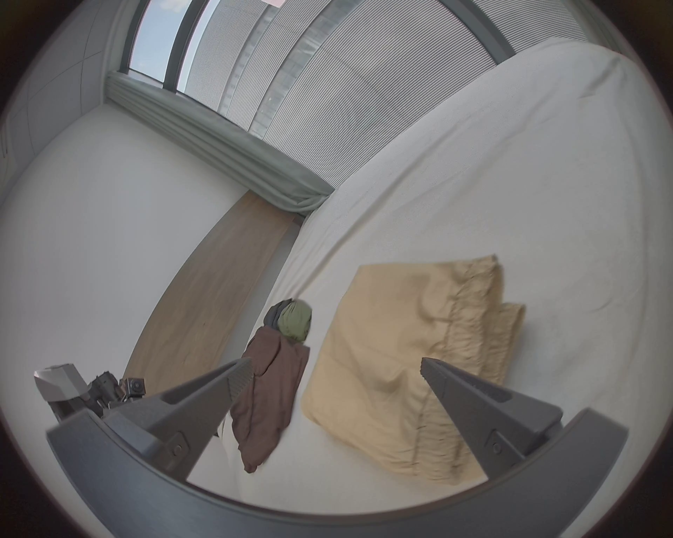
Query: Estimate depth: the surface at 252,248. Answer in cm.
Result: 103.5 centimetres
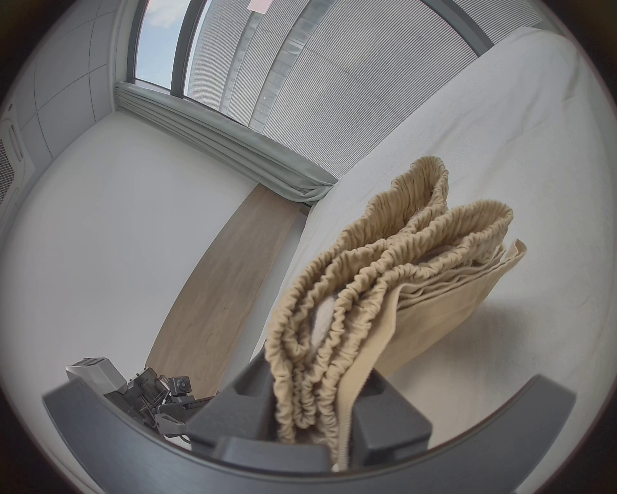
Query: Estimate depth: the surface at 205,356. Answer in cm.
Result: 67.4 centimetres
